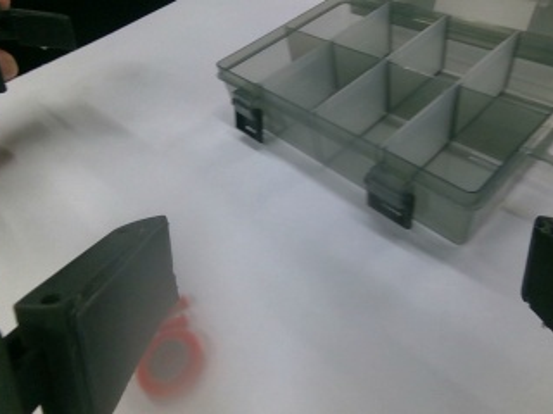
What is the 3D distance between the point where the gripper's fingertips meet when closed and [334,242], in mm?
88

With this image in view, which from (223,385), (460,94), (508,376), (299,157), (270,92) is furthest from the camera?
(299,157)

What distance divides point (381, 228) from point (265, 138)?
11.1cm

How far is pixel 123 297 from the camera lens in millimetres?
72

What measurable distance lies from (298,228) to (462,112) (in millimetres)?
113

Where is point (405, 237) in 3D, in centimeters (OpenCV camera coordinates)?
(6.7, 1.6, 18.9)

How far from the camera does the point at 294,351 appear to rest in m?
0.17

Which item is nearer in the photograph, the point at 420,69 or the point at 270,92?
the point at 270,92

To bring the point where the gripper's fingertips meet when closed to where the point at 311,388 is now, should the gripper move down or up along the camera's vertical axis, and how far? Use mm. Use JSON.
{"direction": "down", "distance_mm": 68}

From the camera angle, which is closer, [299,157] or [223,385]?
[223,385]

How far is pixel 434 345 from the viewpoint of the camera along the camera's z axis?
0.15m

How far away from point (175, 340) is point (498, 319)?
0.15m

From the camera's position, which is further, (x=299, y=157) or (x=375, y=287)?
(x=299, y=157)

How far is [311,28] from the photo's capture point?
29.4cm

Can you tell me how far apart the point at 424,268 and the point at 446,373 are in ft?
0.16

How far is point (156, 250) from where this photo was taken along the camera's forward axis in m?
0.08

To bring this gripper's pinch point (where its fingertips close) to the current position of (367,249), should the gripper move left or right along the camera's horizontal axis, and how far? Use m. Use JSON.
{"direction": "right", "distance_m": 0.027}

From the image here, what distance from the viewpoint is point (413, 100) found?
225 mm

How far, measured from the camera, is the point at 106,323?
0.07m

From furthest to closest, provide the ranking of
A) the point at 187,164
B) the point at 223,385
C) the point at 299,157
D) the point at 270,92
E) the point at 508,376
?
the point at 187,164
the point at 299,157
the point at 270,92
the point at 223,385
the point at 508,376

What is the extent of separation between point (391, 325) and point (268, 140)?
0.500 ft

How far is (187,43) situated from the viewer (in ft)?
1.29

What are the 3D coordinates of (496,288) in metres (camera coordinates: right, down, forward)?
(0.099, 0.037, 0.160)

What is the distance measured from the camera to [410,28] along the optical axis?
27.4 cm

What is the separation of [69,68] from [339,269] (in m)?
0.39

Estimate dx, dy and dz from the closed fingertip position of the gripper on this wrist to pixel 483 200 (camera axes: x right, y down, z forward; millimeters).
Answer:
(66, -11, 37)

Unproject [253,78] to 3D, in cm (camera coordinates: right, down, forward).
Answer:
(-1.7, -9.7, 28.4)
